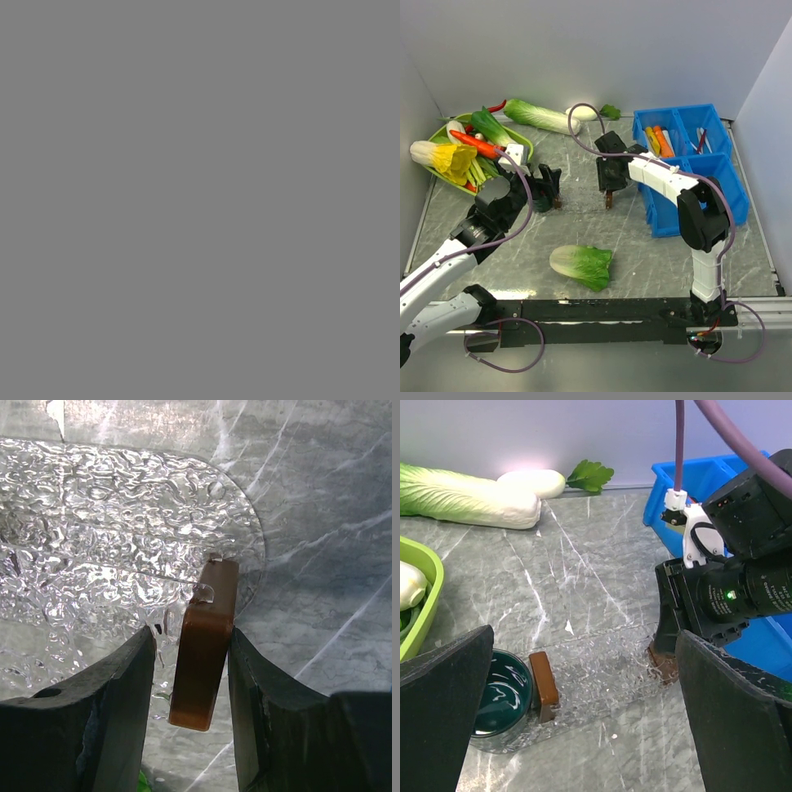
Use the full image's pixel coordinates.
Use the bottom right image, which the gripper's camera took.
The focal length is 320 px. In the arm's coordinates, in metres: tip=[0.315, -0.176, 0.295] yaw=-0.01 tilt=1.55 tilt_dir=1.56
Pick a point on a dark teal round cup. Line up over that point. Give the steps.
Dark teal round cup: pixel (499, 698)
Going straight down, the gripper lands at: (540, 761)
Error right in the picture ≈ -0.058 m
Error up in the picture ≈ 0.062 m
Picture right, in the arm's axes = (cos(yaw), sin(yaw)) = (cos(-0.01), sin(-0.01)) = (1.000, -0.010)
Picture up, in the arm's axes = (-sin(yaw), cos(yaw)) = (0.010, 1.000)
Move = error right × picture right + error up × picture up = -0.058 × (1.000, -0.010) + 0.062 × (0.010, 1.000) = (-0.057, 0.063) m
Target = tip + move = (0.315, -0.176) + (-0.057, 0.063) = (0.258, -0.113) m
Length of the move = √((-0.057)² + 0.063²) = 0.085 m
Lined up before the move (within 0.02 m)? 0.085 ≥ 0.02, so no
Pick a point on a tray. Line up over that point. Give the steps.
Tray: pixel (606, 669)
Going straight down, the gripper lands at: (540, 761)
Error right in the picture ≈ 0.076 m
Error up in the picture ≈ 0.119 m
Picture right, in the arm's axes = (cos(yaw), sin(yaw)) = (cos(-0.01), sin(-0.01)) = (1.000, -0.010)
Picture up, in the arm's axes = (-sin(yaw), cos(yaw)) = (0.010, 1.000)
Move = error right × picture right + error up × picture up = 0.076 × (1.000, -0.010) + 0.119 × (0.010, 1.000) = (0.077, 0.118) m
Target = tip + move = (0.315, -0.176) + (0.077, 0.118) = (0.392, -0.058) m
Length of the move = √(0.077² + 0.118²) = 0.141 m
Lined up before the move (within 0.02 m)? 0.141 ≥ 0.02, so no
